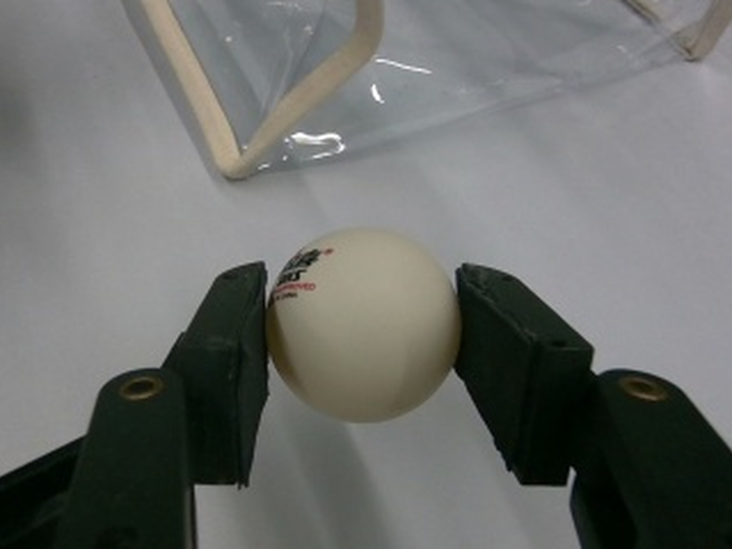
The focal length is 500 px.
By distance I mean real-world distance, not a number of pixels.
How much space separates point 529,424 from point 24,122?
0.201 meters

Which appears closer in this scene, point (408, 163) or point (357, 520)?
point (357, 520)

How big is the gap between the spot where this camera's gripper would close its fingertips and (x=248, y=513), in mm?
65

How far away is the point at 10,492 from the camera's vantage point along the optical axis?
5.6 cm

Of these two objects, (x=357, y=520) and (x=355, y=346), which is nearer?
(x=355, y=346)

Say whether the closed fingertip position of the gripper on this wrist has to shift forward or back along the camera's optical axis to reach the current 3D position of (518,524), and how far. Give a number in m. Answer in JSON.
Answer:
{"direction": "forward", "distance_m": 0.026}

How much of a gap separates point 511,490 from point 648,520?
0.099 meters

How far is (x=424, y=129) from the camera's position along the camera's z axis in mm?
208

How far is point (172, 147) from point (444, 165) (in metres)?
0.105

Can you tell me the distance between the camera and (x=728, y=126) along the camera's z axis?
0.782 feet

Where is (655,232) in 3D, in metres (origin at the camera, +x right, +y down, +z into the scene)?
(0.110, -0.016, 0.200)

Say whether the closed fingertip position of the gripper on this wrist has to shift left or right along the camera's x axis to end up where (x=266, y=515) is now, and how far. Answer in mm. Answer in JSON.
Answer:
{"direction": "left", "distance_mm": 25}

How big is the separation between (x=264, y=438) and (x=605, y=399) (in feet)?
0.320

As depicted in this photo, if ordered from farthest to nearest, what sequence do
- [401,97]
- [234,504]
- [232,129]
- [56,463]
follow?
[401,97], [232,129], [234,504], [56,463]

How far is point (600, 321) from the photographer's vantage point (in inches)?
6.91

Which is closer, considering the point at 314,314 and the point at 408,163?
the point at 314,314

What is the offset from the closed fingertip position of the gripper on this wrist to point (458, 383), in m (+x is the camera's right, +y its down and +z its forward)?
(0.029, 0.027, 0.042)

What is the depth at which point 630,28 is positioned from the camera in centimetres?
26.6

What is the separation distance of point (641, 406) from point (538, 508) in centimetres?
9.2

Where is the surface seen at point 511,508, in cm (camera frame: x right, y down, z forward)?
(4.0, 6.5, 14.0)

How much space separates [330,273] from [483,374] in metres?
0.030

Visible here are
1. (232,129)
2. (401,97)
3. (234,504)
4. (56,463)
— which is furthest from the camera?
(401,97)

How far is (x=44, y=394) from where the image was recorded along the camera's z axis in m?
0.133

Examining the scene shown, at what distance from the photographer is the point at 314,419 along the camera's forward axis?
143mm

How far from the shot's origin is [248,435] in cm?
7.1

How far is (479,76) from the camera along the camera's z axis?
9.02 inches

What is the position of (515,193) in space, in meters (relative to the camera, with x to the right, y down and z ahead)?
(0.057, -0.031, 0.198)
